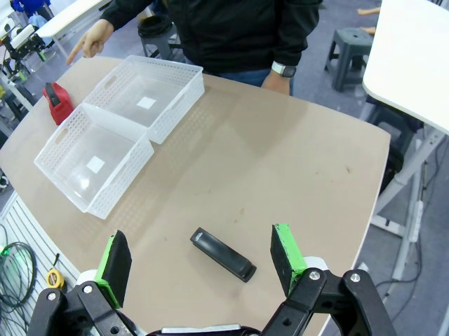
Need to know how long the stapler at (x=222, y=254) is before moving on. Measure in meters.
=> It's 0.118 meters long.
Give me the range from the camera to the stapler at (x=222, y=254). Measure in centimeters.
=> 38.9 centimeters.
